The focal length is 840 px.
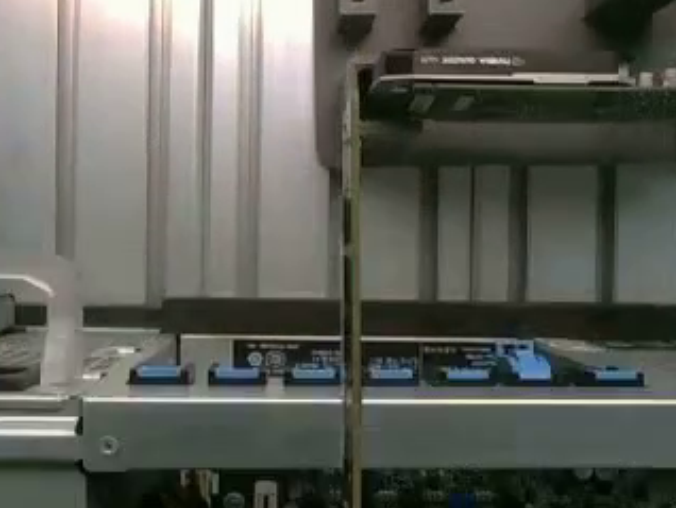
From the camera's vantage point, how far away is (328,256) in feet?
1.198

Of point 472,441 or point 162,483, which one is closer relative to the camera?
point 472,441

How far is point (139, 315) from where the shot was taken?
14.01 inches

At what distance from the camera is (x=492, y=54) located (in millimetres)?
293

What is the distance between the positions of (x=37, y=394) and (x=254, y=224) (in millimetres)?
172

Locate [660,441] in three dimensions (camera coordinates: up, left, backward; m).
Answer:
(-0.046, -0.078, -0.205)

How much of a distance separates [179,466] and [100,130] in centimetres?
20.3

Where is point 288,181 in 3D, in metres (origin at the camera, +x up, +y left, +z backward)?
(0.031, 0.022, -0.364)

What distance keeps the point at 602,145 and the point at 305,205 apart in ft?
0.440

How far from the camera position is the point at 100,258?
0.358 m

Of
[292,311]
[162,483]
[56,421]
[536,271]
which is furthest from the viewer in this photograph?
[536,271]

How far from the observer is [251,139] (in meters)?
0.363

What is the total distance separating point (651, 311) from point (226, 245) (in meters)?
0.185

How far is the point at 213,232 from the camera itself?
0.361m

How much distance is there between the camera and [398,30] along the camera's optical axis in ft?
1.176

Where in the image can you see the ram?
(353, 298)

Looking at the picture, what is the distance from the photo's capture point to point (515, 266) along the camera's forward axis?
14.70 inches

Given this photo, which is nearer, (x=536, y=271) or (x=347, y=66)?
(x=347, y=66)
